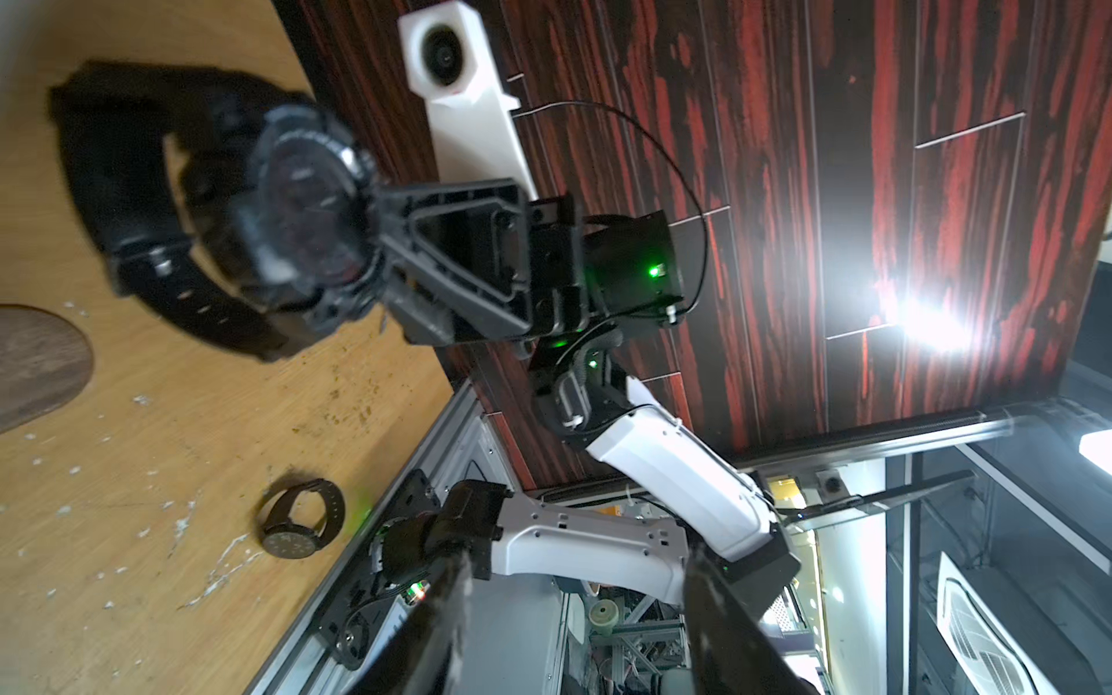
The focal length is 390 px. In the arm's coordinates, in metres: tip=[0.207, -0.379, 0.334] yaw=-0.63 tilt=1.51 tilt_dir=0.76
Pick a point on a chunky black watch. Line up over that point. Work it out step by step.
Chunky black watch: pixel (308, 221)
Going straight down, the gripper lands: left of the image
Gap right in the image ≈ -0.082 m (measured in the arm's xy plane; from this camera angle, the point appears right of the landing spot)
Gap up in the image ≈ 0.044 m
Image right, in the arm's axes = (cos(yaw), sin(yaw)) = (cos(-0.63), sin(-0.63)) = (0.808, -0.589)
Image up, in the arm's axes = (-sin(yaw), cos(yaw)) = (0.589, 0.808)
Move = gap right × image right + gap up × image up = -0.082 × (0.808, -0.589) + 0.044 × (0.589, 0.808) = (-0.040, 0.084) m
Goal = tip + move = (0.207, -0.379) + (-0.040, 0.084) = (0.167, -0.295) m
Length of the move = √((-0.040)² + 0.084²) = 0.093 m
Lined up before the move (within 0.02 m)? 0.093 ≥ 0.02, so no
